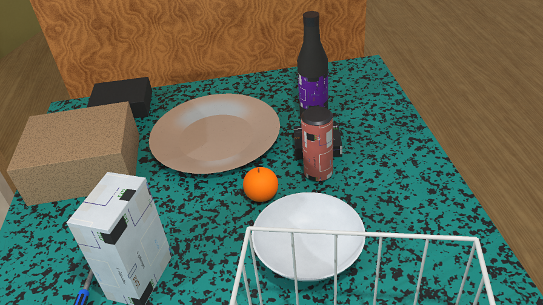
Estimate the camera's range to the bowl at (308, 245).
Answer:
~29.2 in
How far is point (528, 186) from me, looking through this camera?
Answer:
~82.2 in
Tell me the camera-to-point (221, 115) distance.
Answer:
~40.9 in
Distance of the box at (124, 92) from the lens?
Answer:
~42.2 in
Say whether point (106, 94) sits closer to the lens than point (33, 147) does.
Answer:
No
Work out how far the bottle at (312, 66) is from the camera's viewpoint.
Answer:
~35.4 in
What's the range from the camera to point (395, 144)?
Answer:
~36.2 in
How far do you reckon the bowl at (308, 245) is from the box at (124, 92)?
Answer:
~22.9 in
